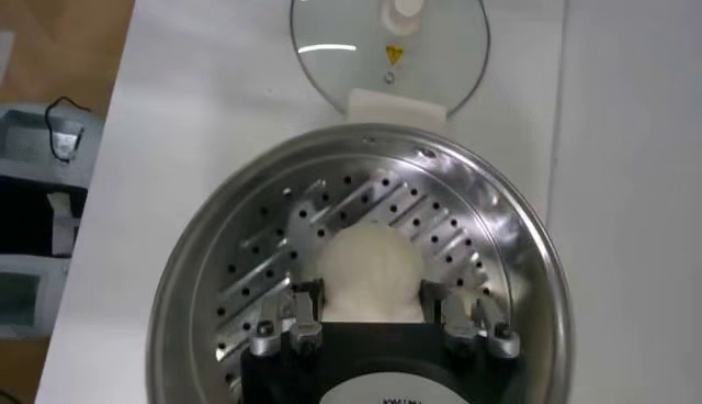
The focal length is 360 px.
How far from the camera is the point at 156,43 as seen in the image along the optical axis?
45.5 centimetres

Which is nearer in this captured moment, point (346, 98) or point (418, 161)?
point (418, 161)

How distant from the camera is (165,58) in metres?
0.454

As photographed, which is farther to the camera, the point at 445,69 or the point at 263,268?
the point at 445,69

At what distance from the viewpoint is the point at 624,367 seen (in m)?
0.509

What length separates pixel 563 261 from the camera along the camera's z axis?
50.8cm

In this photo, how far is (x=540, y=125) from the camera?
0.527 metres

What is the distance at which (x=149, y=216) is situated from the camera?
1.419 feet

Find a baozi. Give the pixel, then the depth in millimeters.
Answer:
[368,269], 230 millimeters

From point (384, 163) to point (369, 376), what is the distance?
21.6 centimetres

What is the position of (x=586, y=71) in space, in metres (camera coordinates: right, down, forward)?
(0.354, -0.201, 0.544)

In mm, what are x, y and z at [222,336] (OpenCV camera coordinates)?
(-109, 109, 294)

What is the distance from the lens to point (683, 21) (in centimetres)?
58.5

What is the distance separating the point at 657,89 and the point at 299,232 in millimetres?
620

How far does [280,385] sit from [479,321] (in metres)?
0.097

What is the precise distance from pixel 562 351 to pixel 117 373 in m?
0.458

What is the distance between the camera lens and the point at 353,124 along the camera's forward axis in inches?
10.03

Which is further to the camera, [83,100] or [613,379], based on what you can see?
[83,100]
